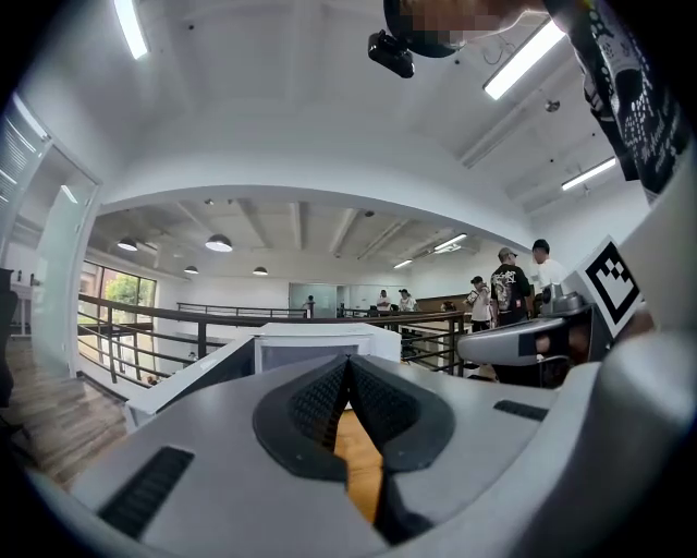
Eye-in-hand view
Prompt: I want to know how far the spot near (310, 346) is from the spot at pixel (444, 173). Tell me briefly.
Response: Roughly 2.79 m in a straight line.

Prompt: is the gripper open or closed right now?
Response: closed, the tips are touching

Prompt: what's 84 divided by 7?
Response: 12

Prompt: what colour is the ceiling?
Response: white

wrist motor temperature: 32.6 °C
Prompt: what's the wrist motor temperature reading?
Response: the wrist motor is reading 32.6 °C.

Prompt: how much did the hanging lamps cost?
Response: i can't tell what the lamps cost from a photo.

